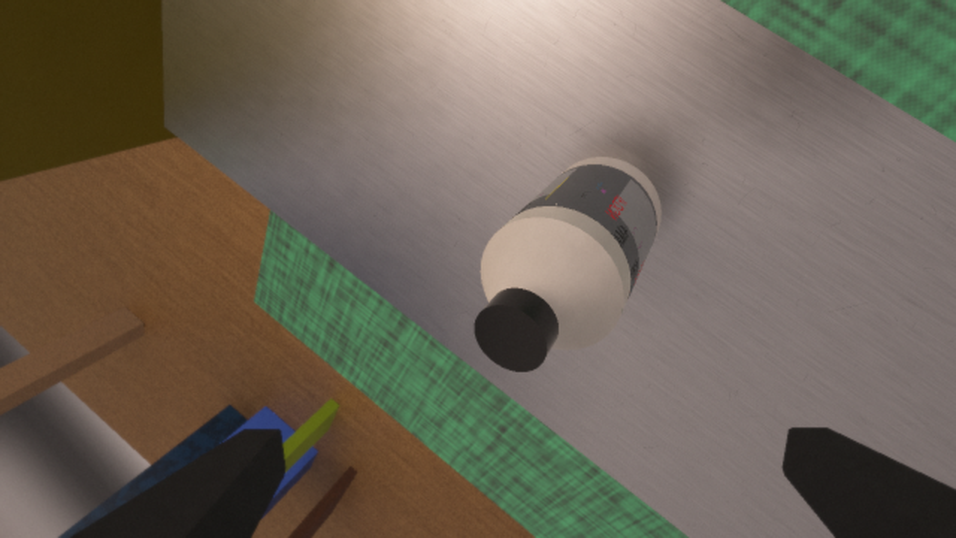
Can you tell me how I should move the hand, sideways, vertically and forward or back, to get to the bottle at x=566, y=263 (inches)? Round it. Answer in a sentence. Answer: The end effector reaches the bottle at x=566, y=263 with its fingertips after moving 1 inch right, 1 inch up and 4 inches forward.
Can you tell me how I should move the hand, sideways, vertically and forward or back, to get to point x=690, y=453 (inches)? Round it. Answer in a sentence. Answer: The end effector reaches point x=690, y=453 with its fingertips after moving 5 inches right, 6 inches down and 8 inches forward.
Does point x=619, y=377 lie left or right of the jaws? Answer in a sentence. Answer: Aligning the TCP with point x=619, y=377 requires a shift to the right.
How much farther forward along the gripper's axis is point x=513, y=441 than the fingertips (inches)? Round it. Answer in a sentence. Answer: Point x=513, y=441 lies ahead of the gripper tips, along the gripper axis, by 11 inches.
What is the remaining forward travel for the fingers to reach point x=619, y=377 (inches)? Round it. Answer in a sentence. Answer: Ignoring sideways offset, point x=619, y=377 is ahead of the fingertips along the tool axis by 8 inches.
